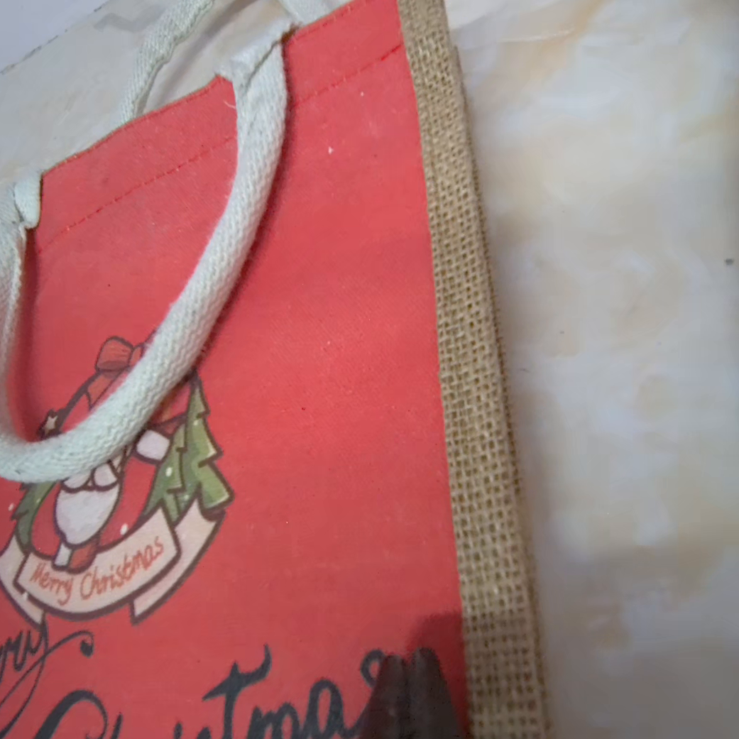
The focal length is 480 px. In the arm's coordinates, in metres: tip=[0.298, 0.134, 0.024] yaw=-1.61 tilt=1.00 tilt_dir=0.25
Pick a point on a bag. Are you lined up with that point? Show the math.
Bag: pixel (263, 309)
Where the gripper would land if lowered straight down: (436, 681)
Error right in the image: about -0.046 m
Error up in the image: about 0.092 m
Image right, in the arm's axes = (cos(yaw), sin(yaw)) = (cos(-1.61), sin(-1.61)) = (-0.039, -0.999)
Image up, in the arm's axes = (-sin(yaw), cos(yaw)) = (0.999, -0.039)
Move = error right * image right + error up * image up = -0.046 * (-0.039, -0.999) + 0.092 * (0.999, -0.039) = (0.094, 0.042) m
Goal = tip + move = (0.298, 0.134) + (0.094, 0.042) = (0.392, 0.176) m
Distance to move = sqrt(0.094^2 + 0.042^2) = 0.103 m
Lined up (within 0.02 m)? 0.103 >= 0.02, so no
